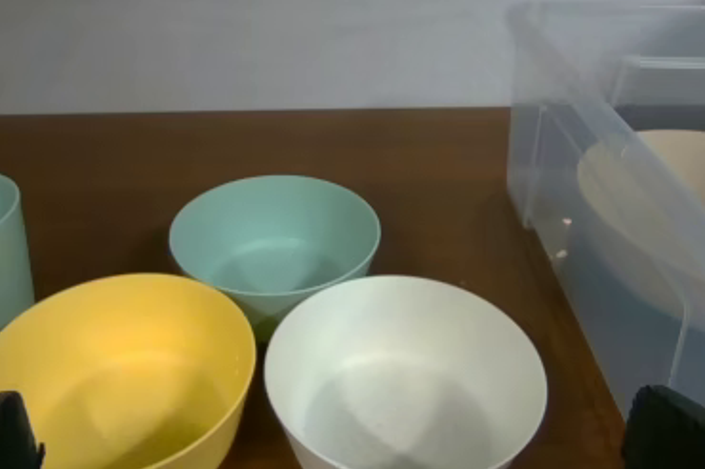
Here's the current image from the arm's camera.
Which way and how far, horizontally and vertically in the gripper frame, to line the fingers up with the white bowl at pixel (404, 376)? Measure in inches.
right by 1.4 inches, then down by 5.8 inches
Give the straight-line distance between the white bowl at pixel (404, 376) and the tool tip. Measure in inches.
roughly 9.1 inches
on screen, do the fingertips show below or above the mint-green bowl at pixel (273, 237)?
below
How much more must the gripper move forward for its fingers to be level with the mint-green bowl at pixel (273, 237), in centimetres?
roughly 29.2 centimetres
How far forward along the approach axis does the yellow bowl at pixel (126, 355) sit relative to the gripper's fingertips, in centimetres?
roughly 18.3 centimetres
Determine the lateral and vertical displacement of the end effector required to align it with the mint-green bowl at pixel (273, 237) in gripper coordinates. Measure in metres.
left by 0.042 metres, then down by 0.131 metres
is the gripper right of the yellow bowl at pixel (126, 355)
yes
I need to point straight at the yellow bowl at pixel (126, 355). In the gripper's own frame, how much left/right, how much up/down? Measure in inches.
left by 4.3 inches, then down by 5.5 inches
